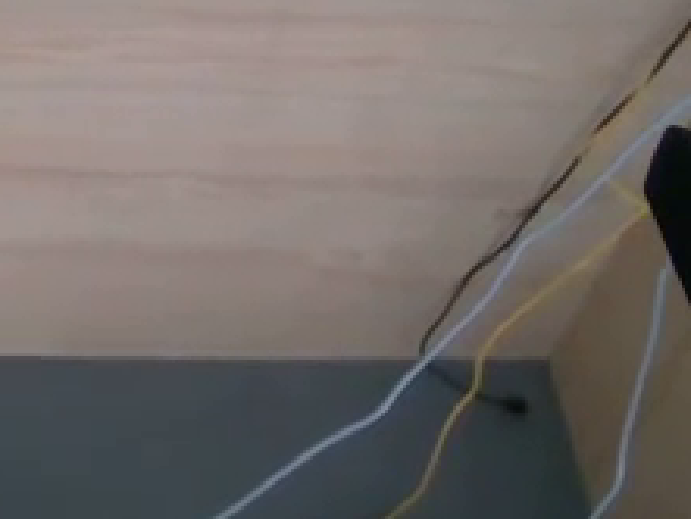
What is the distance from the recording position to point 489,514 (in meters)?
1.200

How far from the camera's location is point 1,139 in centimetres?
92.4

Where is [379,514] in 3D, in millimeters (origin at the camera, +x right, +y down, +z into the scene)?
(33, 277, 1174)

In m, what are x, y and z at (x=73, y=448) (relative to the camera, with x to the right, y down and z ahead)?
(-0.304, 0.212, 1.146)

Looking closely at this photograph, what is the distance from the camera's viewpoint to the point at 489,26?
91.2cm

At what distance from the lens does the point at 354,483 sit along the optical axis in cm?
118.7

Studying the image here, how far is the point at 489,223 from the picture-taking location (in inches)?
44.04

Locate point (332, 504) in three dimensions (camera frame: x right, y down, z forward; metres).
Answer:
(-0.018, 0.268, 1.169)

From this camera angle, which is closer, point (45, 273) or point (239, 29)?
point (239, 29)

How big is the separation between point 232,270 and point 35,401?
280 mm

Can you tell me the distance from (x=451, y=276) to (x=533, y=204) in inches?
5.08

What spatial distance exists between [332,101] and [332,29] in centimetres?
8.3

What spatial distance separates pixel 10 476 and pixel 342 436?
1.230ft

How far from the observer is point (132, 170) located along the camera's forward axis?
98.3cm

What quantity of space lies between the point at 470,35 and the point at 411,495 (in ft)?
1.749

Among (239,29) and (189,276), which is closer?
(239,29)

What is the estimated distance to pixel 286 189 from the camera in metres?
1.034

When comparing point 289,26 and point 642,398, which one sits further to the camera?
point 642,398

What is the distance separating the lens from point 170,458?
3.810 feet

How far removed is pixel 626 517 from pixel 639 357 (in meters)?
0.171

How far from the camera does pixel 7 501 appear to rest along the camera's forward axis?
1106 mm
